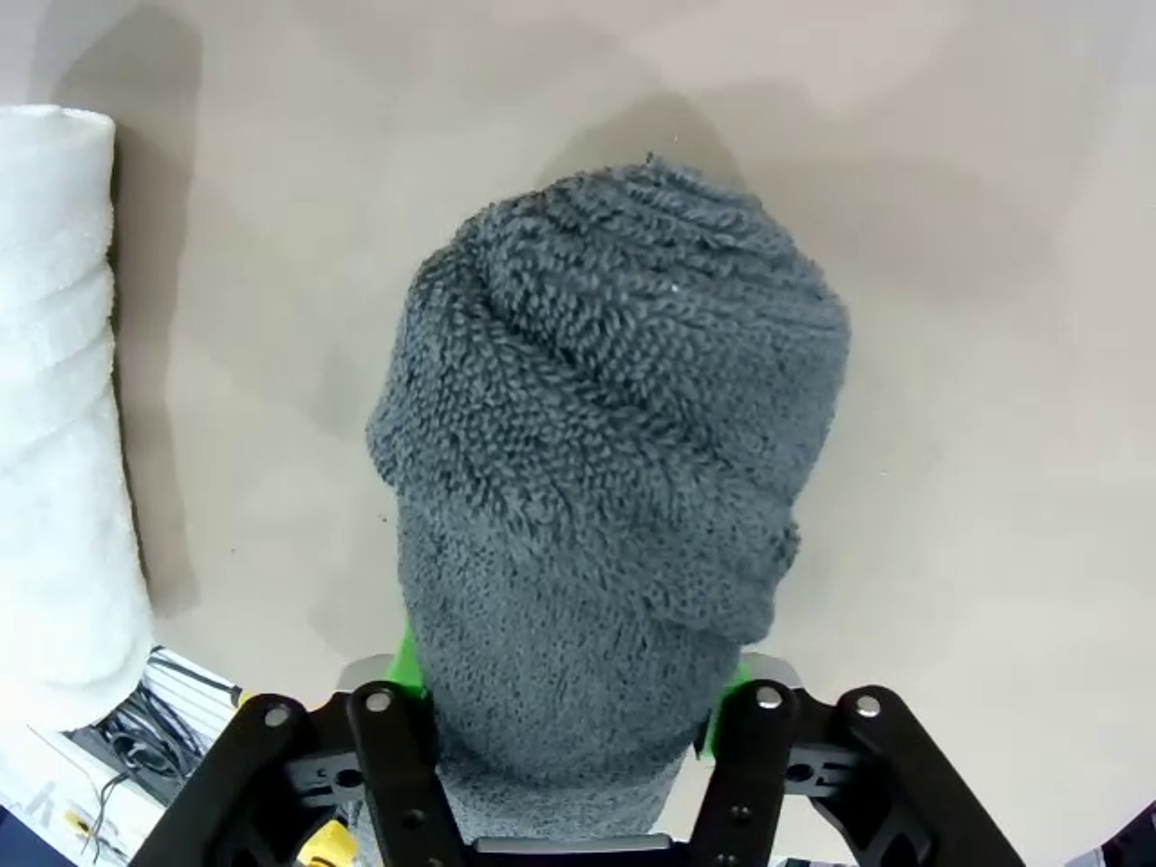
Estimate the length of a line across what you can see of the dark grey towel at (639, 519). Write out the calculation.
True size ~ 6.7 cm
Edges: (368, 445), (793, 561)
Size in the image = sqrt((793 - 368)**2 + (561 - 445)**2) = 441 px
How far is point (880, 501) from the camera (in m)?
0.149
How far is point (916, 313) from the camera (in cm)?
12.6
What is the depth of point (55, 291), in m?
0.123
